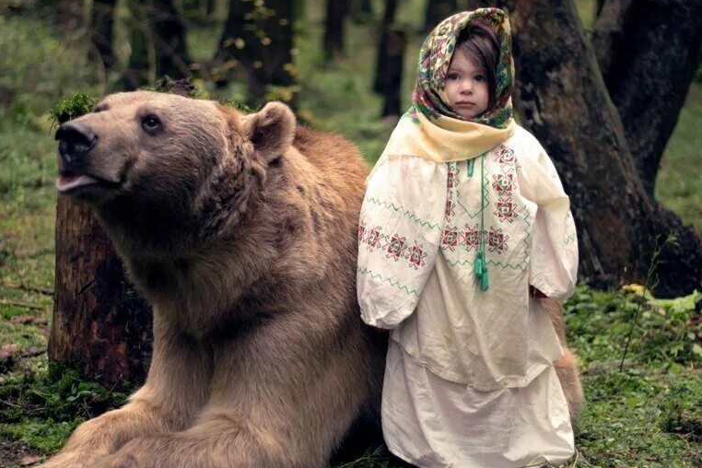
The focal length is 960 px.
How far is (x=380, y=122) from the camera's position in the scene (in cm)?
1518

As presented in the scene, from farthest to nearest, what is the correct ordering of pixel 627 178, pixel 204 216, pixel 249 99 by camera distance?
pixel 249 99 → pixel 627 178 → pixel 204 216

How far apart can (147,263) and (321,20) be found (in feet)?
87.0

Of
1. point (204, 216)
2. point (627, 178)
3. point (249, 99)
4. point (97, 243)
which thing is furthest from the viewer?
point (249, 99)

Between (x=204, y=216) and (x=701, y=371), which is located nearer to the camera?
(x=204, y=216)

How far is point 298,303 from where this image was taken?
4417 millimetres

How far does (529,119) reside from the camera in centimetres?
749

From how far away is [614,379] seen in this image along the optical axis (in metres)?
5.99

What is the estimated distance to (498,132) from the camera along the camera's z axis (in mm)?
4370

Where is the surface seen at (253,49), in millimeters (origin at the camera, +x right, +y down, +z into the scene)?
(-1342, -2549, 13313)

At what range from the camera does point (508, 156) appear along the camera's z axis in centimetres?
441

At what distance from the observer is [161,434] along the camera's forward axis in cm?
421

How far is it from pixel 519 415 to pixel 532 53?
3614mm

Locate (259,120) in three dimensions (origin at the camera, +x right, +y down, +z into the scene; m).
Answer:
(-0.42, -0.52, 4.45)

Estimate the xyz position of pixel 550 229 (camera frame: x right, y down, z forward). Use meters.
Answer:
(0.91, -0.02, 4.42)

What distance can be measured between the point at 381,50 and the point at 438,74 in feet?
42.7

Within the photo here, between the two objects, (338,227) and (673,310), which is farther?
(673,310)

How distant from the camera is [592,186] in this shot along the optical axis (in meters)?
7.27

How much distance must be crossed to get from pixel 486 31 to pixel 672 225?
353 cm

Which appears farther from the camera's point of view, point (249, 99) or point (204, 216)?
point (249, 99)

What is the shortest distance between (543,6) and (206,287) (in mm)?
4110

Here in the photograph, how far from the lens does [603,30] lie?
27.2 ft

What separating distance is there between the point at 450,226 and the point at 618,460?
5.15 feet
